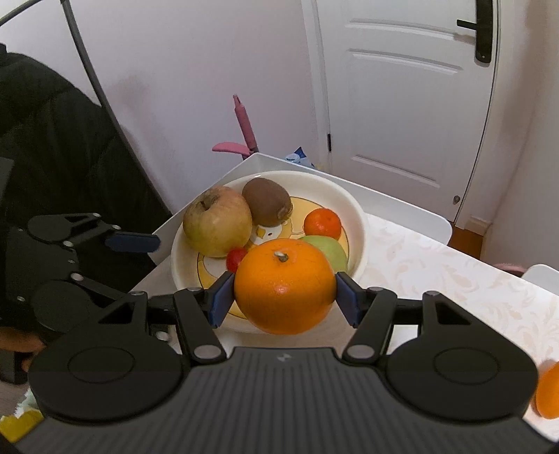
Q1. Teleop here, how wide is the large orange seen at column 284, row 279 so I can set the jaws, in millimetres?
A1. About 50 millimetres.

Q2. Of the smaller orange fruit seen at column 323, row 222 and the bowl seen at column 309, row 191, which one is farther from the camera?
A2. The bowl sits farther back.

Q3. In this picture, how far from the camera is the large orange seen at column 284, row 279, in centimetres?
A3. Its depth is about 11.6 centimetres.

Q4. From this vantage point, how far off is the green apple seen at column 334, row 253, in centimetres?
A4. Close to 20.7 centimetres.

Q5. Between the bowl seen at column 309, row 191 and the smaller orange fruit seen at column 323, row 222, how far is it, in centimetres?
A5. Straight line: 7.0 centimetres.

